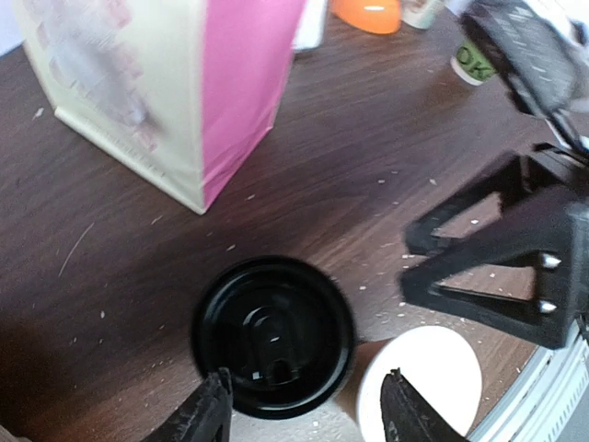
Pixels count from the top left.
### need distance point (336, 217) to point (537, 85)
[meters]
~0.210m

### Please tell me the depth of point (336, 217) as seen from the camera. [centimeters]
~27.8cm

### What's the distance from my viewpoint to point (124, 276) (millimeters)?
~219mm

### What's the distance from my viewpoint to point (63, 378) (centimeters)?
~18.0cm

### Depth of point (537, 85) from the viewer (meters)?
~0.078m

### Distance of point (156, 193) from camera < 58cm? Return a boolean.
true

